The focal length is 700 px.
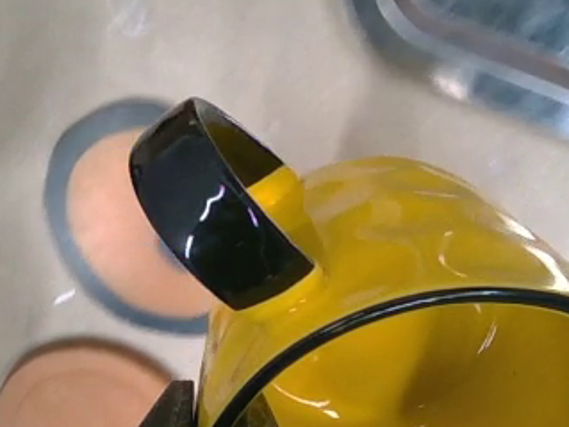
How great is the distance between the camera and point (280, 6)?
231 millimetres

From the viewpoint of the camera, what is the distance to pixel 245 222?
0.10m

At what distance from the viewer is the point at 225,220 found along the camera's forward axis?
104 millimetres

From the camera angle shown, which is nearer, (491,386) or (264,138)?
(491,386)

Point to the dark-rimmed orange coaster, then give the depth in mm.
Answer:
(122, 224), 258 mm

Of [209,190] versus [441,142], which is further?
[441,142]

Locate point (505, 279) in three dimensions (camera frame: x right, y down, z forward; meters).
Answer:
(0.033, 0.010, 0.105)

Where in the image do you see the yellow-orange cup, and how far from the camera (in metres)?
(461, 385), 0.183 metres

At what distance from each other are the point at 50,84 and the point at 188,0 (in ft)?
0.19

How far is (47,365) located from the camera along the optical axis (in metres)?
0.27

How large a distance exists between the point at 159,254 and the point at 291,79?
81 mm

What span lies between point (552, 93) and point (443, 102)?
0.110ft

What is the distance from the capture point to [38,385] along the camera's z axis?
27.7cm

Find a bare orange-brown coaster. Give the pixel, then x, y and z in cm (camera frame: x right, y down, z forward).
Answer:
[77,415], at (-8.7, 8.4, 28.0)

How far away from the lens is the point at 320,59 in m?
0.23

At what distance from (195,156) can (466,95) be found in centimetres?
14.1

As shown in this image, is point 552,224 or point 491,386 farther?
point 552,224

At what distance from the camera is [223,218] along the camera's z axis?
0.10 m

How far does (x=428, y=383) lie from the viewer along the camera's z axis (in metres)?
0.18

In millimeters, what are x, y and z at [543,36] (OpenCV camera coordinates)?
(81, -55, 228)
